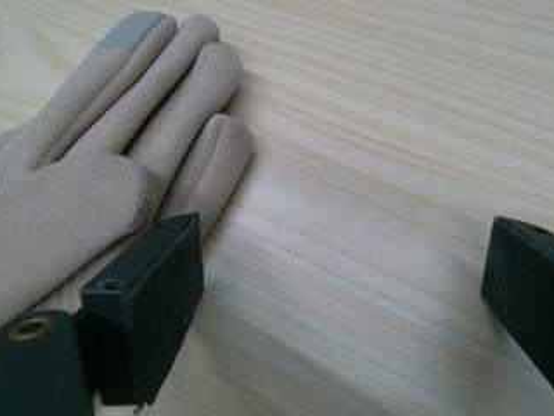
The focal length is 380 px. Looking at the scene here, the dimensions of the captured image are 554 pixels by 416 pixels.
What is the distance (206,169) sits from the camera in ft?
0.34

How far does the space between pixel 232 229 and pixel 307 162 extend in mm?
33

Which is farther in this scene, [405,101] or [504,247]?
[405,101]

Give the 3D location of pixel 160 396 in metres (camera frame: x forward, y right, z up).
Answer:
(0.096, -0.029, -0.047)

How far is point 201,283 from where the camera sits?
103mm

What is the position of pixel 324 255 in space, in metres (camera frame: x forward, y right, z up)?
(0.109, 0.014, -0.014)

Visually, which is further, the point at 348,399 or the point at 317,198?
the point at 317,198

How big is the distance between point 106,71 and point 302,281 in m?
0.08

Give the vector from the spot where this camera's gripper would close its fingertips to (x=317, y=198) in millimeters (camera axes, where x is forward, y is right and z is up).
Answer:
(7, -5, 9)

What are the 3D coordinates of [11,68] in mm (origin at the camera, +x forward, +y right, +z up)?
(155, -104, 55)

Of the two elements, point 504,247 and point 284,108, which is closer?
point 504,247

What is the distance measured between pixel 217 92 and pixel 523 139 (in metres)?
0.10

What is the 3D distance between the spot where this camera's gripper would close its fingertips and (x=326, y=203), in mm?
10

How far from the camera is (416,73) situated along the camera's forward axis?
140 millimetres

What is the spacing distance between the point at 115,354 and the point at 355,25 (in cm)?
14.9

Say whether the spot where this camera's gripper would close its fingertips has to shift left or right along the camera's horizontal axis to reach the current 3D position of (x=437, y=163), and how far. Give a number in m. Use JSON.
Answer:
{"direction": "right", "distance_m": 0.036}

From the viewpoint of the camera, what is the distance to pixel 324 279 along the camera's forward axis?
106 mm

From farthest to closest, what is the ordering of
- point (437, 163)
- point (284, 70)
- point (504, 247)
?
point (284, 70) > point (437, 163) > point (504, 247)

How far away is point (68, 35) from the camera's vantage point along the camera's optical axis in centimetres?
16.3

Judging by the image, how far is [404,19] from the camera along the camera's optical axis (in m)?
0.16

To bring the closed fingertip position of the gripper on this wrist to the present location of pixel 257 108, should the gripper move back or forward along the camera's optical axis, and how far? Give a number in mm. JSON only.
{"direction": "forward", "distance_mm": 26}

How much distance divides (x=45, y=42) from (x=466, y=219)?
176mm

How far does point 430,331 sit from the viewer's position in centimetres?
9.6

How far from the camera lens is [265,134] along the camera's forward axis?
0.432ft

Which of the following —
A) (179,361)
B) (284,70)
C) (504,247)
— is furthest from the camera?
(284,70)

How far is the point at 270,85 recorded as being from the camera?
142mm
